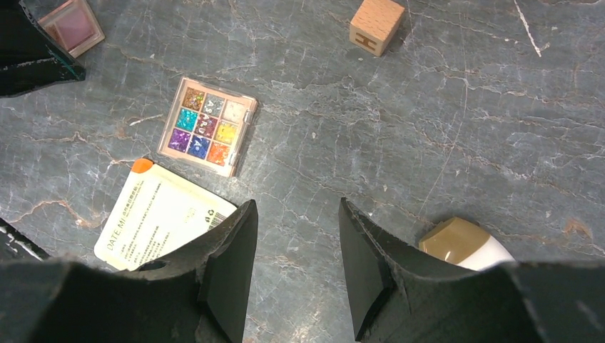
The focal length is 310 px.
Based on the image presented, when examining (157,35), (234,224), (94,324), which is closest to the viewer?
(94,324)

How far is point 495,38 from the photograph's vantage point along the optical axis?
243 mm

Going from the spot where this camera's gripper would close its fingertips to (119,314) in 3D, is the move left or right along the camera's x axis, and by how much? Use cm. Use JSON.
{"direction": "left", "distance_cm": 2.3}

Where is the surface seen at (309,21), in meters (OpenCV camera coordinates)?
(0.008, -0.130, 0.265)

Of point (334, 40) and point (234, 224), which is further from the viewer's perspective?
point (334, 40)

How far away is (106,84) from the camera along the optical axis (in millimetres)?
290

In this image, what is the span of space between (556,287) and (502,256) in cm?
22.4

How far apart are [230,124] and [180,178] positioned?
0.066 meters

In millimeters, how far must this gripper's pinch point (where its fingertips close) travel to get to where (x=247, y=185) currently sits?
126

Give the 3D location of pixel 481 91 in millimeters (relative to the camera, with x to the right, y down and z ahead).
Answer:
(143, -64, 243)

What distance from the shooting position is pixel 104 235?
0.921ft

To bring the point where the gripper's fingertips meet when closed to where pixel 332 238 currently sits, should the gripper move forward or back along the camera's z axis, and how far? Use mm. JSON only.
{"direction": "forward", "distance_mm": 105}

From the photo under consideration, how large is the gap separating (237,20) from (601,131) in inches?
11.99

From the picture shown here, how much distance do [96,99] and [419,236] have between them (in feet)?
1.037

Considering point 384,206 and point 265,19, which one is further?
point 265,19

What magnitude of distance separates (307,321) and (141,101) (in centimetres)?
24.5

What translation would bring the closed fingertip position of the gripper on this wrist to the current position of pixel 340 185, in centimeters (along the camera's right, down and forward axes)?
(3.4, -0.6, 10.6)

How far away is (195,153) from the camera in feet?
0.879

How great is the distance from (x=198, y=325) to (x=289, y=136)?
20.9 cm

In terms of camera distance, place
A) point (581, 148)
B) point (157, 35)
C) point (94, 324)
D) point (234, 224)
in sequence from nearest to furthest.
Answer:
point (94, 324), point (234, 224), point (581, 148), point (157, 35)

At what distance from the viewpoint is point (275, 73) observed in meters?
0.267

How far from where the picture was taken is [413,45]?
25.2 cm

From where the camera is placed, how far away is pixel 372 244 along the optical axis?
3.53 inches

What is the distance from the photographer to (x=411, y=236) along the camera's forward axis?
0.246 meters

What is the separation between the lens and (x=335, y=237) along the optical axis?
0.255 metres

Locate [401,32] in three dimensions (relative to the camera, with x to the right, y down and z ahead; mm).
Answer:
(83, -116, 254)

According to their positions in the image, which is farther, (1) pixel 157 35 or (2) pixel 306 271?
(1) pixel 157 35
